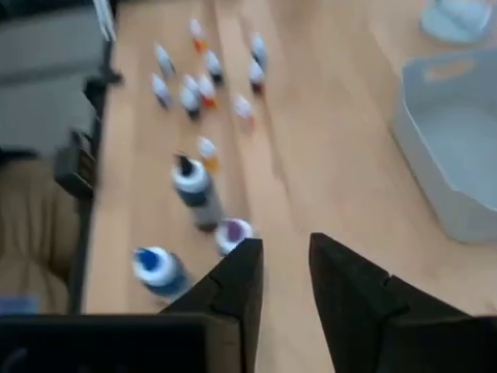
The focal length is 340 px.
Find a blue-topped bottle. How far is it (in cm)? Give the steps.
Location: (159, 269)
Edge pixels: (145, 285), (176, 256)
Size in pixels = √((176 − 145)² + (285 − 256)²) = 42 px
Actual size ≈ 3.2 cm
Distance from the camera = focal length × actual size ÷ size in pixels = 340 × 3.2 ÷ 42 = 25.9 cm
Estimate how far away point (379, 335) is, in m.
0.06
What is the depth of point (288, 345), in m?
0.31
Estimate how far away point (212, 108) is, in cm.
47.5
